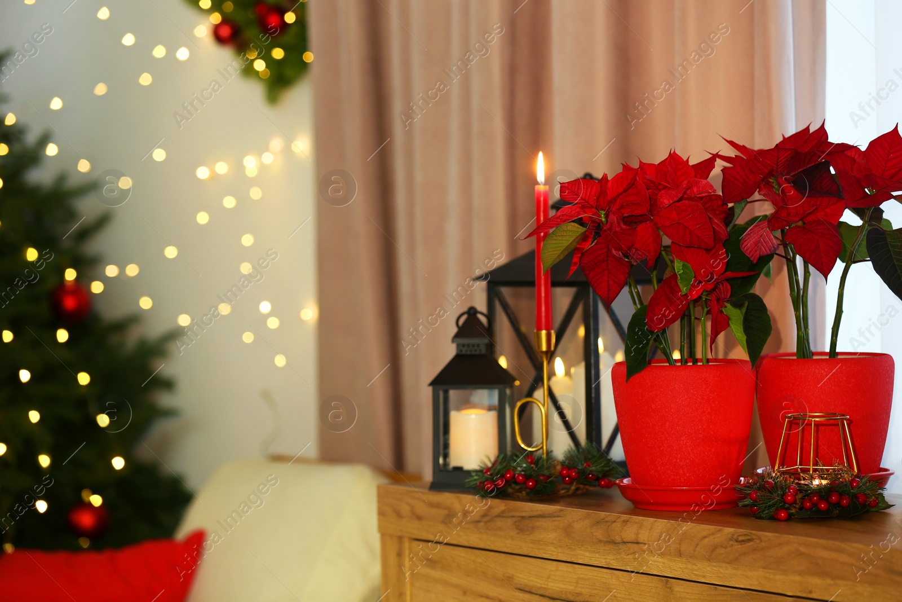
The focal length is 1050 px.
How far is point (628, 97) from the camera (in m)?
1.700
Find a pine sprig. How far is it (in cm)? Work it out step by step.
Pixel: (810, 496)
Edge pixels: (736, 488), (891, 505)
Size in pixels = √((891 - 736)² + (505 - 488)²) = 156 px
Actual size ≈ 16.2 cm
Depth = focal length · actual size / size in pixels = 1050 · 16.2 / 156 = 109.0 cm
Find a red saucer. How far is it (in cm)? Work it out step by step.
Pixel: (874, 475)
Edge pixels: (755, 469), (892, 475)
Size in pixels = √((892 - 755)² + (475 - 469)²) = 137 px
Actual size ≈ 14.9 cm
Depth = focal length · actual size / size in pixels = 1050 · 14.9 / 137 = 114.2 cm
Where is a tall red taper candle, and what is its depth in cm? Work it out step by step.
Pixel: (539, 239)
Edge pixels: (539, 153), (543, 329)
Size in pixels = √((543 - 539)² + (329 - 153)²) = 176 px
Actual size ≈ 22.3 cm
Depth = focal length · actual size / size in pixels = 1050 · 22.3 / 176 = 133.0 cm
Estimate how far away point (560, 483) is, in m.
1.315
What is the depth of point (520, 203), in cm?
187.8
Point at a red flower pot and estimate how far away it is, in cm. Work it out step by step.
Pixel: (827, 394)
Edge pixels: (757, 392), (888, 410)
Size in pixels = √((888 - 757)² + (410 - 392)²) = 132 px
Actual size ≈ 14.5 cm
Depth = focal length · actual size / size in pixels = 1050 · 14.5 / 132 = 115.3 cm
